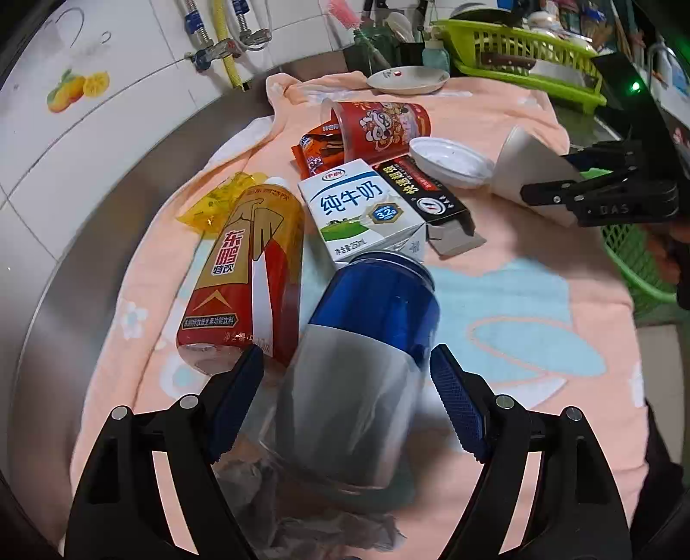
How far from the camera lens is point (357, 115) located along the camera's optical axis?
232 millimetres

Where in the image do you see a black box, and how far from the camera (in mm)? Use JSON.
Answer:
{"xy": [423, 194], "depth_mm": 211}

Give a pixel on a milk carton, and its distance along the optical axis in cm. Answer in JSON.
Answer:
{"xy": [362, 211], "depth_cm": 17.9}

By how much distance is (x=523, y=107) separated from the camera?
326mm

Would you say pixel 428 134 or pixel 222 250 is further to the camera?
pixel 428 134

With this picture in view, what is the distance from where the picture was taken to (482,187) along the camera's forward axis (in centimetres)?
23.0

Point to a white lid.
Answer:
(449, 161)

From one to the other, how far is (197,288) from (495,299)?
192 mm

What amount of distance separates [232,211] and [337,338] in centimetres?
13.8

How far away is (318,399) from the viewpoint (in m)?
0.091

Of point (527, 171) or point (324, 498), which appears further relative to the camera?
point (527, 171)

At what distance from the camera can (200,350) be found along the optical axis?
0.383 ft

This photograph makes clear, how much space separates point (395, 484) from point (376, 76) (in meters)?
0.697

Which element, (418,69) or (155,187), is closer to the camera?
(155,187)

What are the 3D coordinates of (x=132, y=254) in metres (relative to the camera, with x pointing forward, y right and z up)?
(0.241, -0.257, 0.028)

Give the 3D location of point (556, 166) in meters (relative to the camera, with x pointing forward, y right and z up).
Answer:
(0.145, 0.163, 0.087)

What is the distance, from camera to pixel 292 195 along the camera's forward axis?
200mm

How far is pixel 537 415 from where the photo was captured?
0.063 metres

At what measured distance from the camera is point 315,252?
0.735ft

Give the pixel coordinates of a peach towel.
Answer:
(506, 126)

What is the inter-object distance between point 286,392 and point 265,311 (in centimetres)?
4.7

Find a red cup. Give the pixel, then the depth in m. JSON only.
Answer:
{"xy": [380, 125], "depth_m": 0.241}
